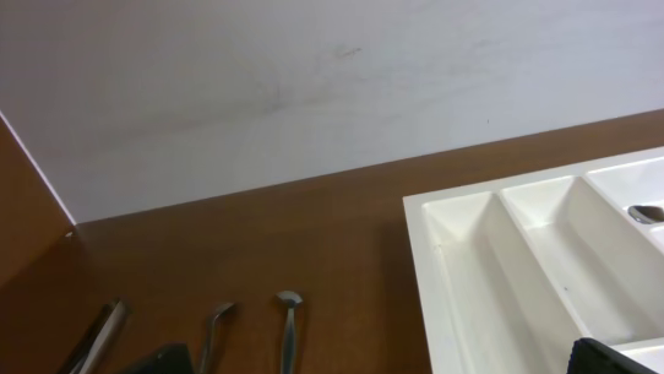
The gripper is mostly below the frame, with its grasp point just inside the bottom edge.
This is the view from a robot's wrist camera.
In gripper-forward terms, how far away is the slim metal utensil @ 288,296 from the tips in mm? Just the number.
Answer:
249
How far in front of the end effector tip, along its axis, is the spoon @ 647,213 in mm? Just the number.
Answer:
280
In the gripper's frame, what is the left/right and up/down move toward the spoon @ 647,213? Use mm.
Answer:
258 to the right; 90 down
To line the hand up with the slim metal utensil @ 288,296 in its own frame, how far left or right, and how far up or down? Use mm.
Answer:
94 to the left; 166 down
